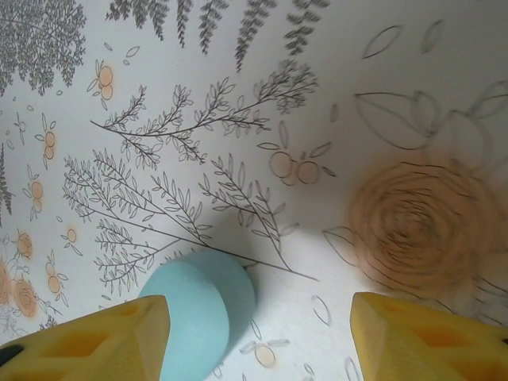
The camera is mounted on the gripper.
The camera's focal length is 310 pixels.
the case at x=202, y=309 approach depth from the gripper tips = 0.8 centimeters
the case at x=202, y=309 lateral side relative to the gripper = Left
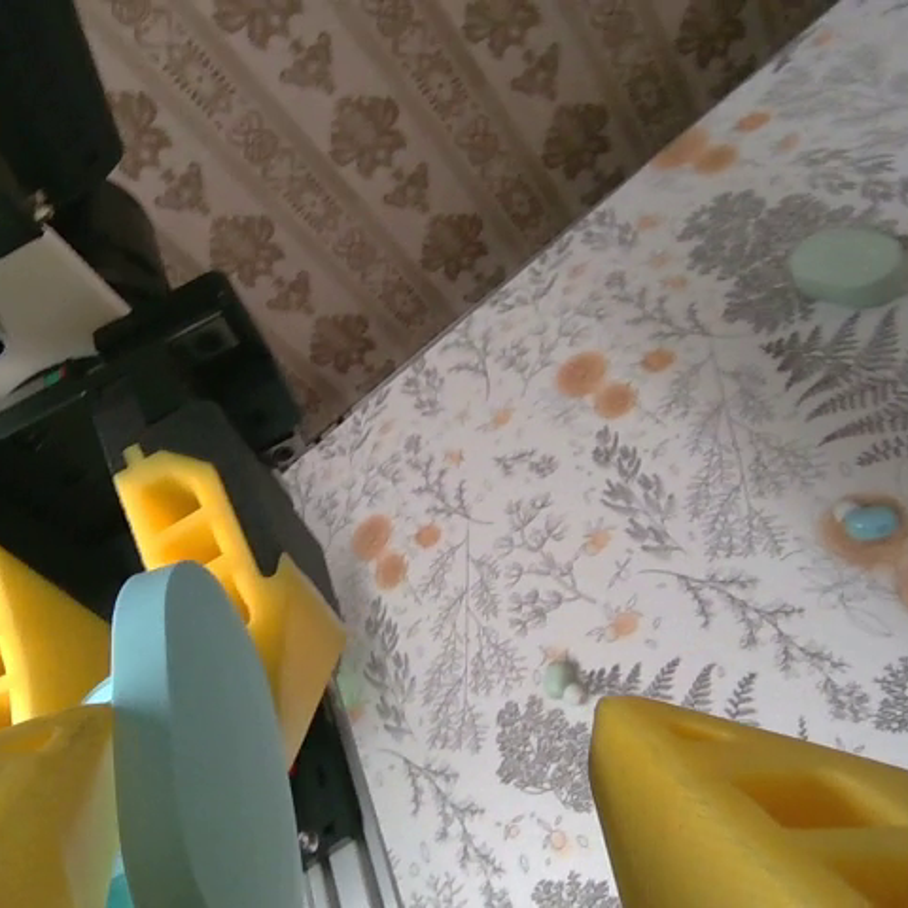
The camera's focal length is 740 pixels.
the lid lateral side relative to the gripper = Left
